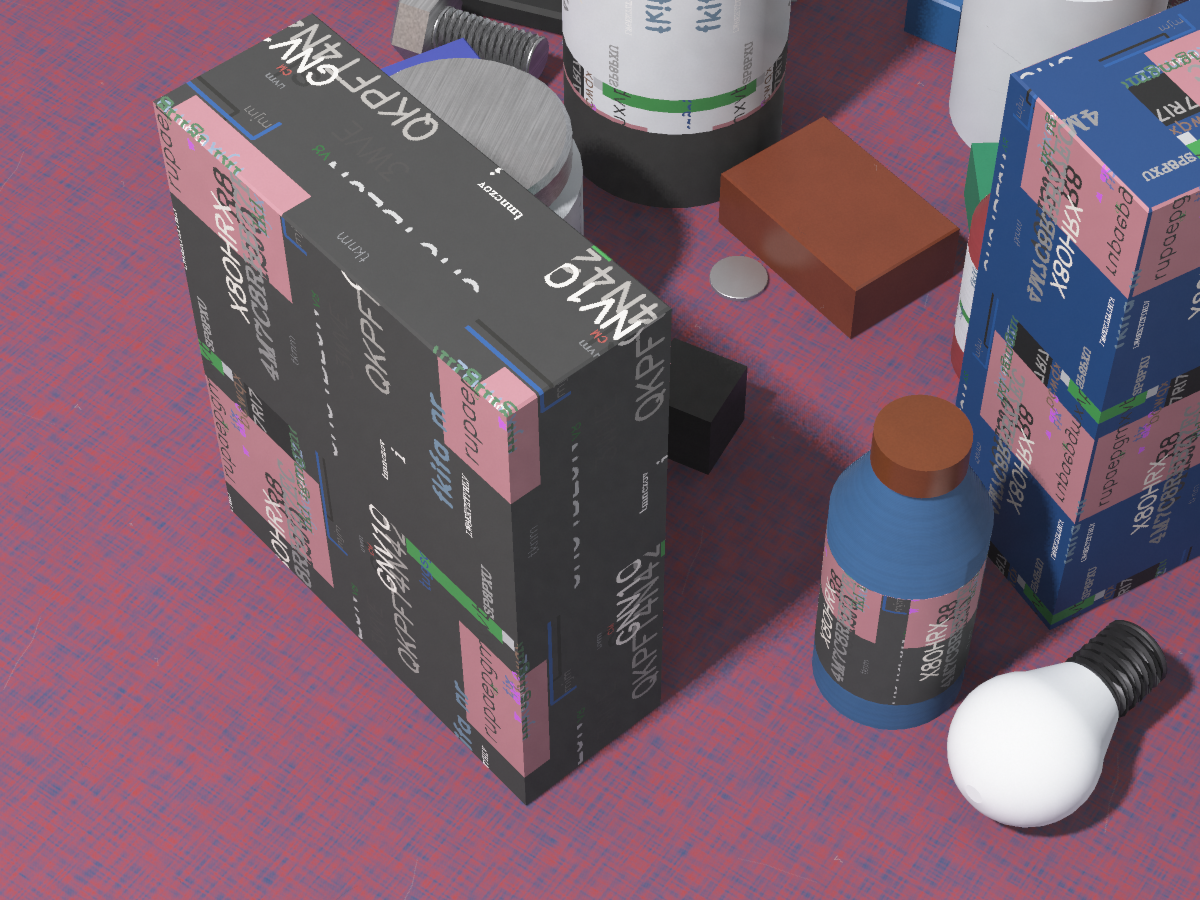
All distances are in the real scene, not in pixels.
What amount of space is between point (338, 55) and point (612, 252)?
0.790 feet

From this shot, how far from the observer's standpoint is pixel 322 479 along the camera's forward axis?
0.799 meters

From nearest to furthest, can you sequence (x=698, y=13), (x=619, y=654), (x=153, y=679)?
1. (x=619, y=654)
2. (x=153, y=679)
3. (x=698, y=13)

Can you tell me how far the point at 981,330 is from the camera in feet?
2.675

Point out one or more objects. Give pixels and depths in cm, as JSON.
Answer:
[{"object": "box", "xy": [838, 226], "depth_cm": 94.2}, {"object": "bolt", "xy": [455, 24], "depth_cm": 102.0}]

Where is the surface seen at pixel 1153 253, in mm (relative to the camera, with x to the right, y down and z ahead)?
(159, -56, 717)

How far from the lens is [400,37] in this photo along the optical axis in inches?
40.27

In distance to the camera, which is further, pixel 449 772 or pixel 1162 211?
pixel 449 772

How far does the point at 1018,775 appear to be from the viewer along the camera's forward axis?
775mm

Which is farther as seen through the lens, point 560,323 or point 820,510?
point 820,510

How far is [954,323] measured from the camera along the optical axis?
94.8 cm

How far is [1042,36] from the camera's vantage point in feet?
3.095

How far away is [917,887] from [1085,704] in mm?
79

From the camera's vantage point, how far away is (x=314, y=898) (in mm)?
793

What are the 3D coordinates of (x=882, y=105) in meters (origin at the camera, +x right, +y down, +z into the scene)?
(0.116, -0.141, 1.024)

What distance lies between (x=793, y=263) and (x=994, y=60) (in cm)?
11.4

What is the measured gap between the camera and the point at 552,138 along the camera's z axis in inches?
34.09

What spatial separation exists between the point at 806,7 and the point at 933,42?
0.057 meters
